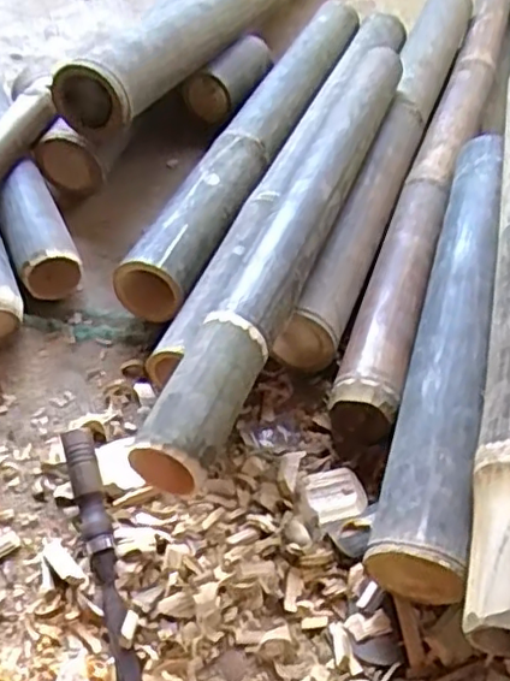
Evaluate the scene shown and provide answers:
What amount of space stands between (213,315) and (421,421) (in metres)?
0.188

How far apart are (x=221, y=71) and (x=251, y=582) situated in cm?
66.3

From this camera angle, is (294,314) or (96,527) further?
(294,314)

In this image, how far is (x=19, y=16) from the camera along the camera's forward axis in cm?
108.7

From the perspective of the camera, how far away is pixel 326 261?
699mm

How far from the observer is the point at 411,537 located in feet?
1.685

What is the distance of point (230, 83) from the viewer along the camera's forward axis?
3.104ft

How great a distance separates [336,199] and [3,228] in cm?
33.3

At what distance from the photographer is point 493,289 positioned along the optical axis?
658mm

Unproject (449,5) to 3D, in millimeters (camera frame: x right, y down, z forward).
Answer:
(299, -514, 1142)

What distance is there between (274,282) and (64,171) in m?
0.337

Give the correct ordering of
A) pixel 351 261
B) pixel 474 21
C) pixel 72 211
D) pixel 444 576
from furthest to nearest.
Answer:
pixel 474 21 > pixel 72 211 > pixel 351 261 > pixel 444 576

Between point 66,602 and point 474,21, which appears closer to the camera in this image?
point 66,602

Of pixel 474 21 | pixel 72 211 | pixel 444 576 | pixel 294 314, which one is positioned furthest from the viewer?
pixel 474 21

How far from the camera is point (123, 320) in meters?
0.726

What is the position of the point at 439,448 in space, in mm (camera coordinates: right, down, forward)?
(143, 83, 560)

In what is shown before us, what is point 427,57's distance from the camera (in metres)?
1.026

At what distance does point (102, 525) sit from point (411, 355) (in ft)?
1.006

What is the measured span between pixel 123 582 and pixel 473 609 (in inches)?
10.16

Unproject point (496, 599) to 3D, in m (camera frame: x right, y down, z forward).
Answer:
(0.153, 0.164, 0.456)

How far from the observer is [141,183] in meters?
0.869

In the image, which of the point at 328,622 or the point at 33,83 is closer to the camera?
the point at 328,622

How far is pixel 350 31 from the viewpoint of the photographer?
41.97 inches
